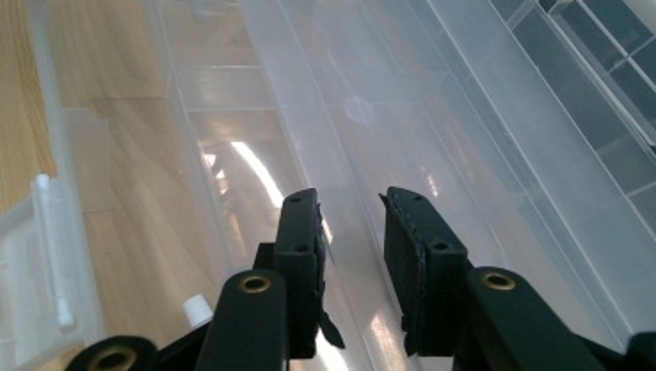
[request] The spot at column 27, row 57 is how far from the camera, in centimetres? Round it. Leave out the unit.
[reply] 28
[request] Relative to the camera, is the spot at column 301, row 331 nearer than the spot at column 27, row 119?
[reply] Yes
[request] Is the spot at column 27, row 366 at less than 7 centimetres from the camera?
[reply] No
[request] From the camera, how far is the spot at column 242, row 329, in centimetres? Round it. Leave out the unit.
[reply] 6
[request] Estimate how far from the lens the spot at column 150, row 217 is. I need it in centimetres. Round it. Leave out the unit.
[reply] 26
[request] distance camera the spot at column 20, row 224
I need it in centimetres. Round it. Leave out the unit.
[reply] 17
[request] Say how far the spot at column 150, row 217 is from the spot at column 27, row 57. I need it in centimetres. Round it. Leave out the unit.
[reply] 16
